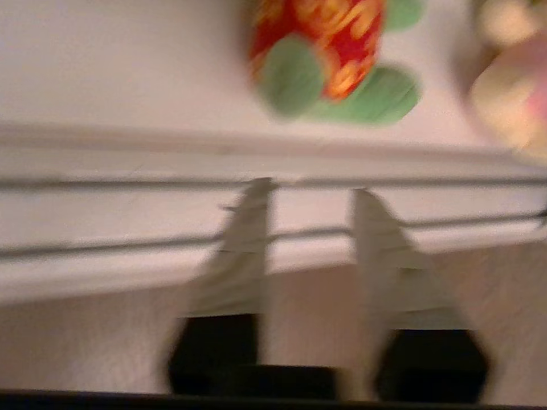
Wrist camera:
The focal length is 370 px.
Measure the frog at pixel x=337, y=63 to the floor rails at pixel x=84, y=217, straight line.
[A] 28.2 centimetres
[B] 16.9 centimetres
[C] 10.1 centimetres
[B]

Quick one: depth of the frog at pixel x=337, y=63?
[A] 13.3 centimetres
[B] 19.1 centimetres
[B]

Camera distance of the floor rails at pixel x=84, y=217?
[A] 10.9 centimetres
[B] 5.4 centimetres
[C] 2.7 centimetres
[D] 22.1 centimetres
[D]

